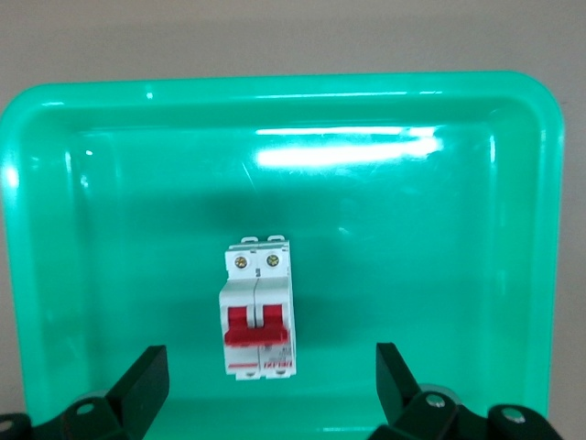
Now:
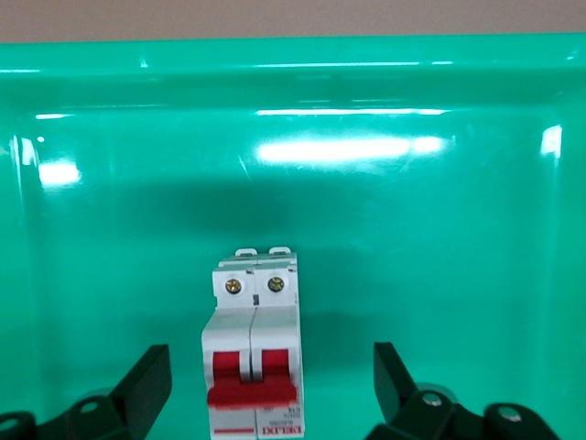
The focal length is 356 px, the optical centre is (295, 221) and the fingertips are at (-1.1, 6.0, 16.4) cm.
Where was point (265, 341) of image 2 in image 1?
[265, 298]
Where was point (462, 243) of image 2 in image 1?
[420, 231]
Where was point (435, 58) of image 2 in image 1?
[391, 90]
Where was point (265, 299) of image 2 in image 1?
[265, 271]
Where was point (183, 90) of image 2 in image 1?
[200, 114]
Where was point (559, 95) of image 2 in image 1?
[491, 115]
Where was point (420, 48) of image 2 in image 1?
[379, 82]
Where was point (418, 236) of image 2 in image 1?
[386, 226]
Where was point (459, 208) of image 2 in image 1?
[417, 203]
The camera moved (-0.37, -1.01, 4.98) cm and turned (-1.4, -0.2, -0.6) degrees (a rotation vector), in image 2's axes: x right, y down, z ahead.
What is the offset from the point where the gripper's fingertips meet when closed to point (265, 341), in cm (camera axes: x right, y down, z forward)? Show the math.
In image 1: (265, 298)
Lens distortion: small
Without the rotation = (265, 298) rotated by (1.4, 0.2, 0.6) degrees = (266, 289)
Shift in y = 289 - 341 = -52 px
Pixels from centre = 289 - 221 = 68 px
Depth = (focal length · move down - pixels from centre · move ahead) / shift = (356 · (-1.01) - 68 · 4.98) / (-52) = (-359.56 - 338.64) / (-52) = -698.2 / (-52) = 13.4 cm
Right of the camera = (x - centre x) · depth / focal length = (265 - 295) · 13.4 / 356 = -1.1 cm
Down from the camera = (y - centre y) · depth / focal length = (341 - 221) · 13.4 / 356 = 4.5 cm
From the fingertips = (right, down, depth) - fingertips = (-1.1, 4.5, 13.4) - (-1.1, 6.0, 16.4) = (0.0, -1.5, -3.0) cm
Between the fingers? maybe
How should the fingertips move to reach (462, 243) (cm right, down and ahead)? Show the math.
In image 1: (420, 231)
Lens distortion: small
Without the rotation = (420, 231) rotated by (1.4, 0.2, 0.6) degrees = (421, 224)
Shift in x = 421 - 462 = -41 px
Pixels from centre = 421 - 295 = 126 px
Depth = (focal length · move right - pixels from centre · move ahead) / shift = (356 · (-0.37) - 126 · 4.98) / (-41) = (-131.72 - 627.48) / (-41) = -759.2 / (-41) = 18.5 cm
Right of the camera = (x - centre x) · depth / focal length = (462 - 295) · 18.5 / 356 = 8.7 cm
Down from the camera = (y - centre y) · depth / focal length = (243 - 221) · 18.5 / 356 = 1.1 cm
From the fingertips = (right, down, depth) - fingertips = (8.7, 1.1, 18.5) - (-1.1, 6.0, 16.4) = (9.8, -4.9, 2.1) cm
Between the fingers? no
